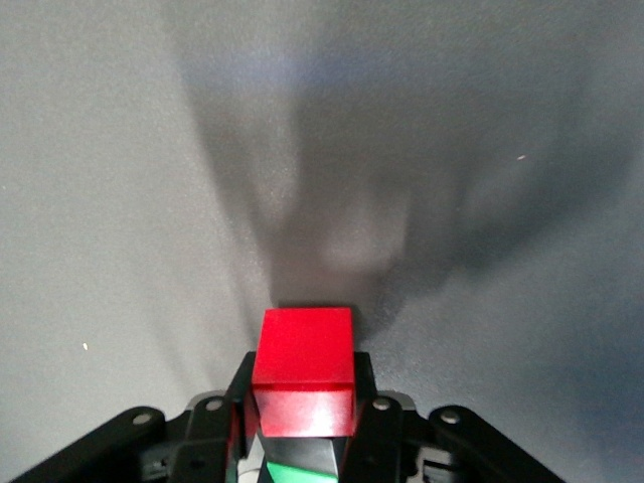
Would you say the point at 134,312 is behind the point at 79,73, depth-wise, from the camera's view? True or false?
true

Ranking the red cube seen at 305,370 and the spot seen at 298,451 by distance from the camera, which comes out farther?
The spot seen at 298,451, it's more distant.

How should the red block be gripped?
Evenly, by two opposite sides.

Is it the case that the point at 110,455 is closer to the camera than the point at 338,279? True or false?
true

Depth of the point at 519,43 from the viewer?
Approximately 10.3 centimetres.

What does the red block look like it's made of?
It looks like smooth, slightly shiny plastic or painted material.

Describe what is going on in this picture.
A red block sits between the black jaws of a gripper at the bottom of the view. Behind it is a plain grey surface with soft, overlapping shadows and a few tiny pale specks. A bit of bright green shows at the bottom edge.

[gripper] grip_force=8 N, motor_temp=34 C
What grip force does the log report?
8 N

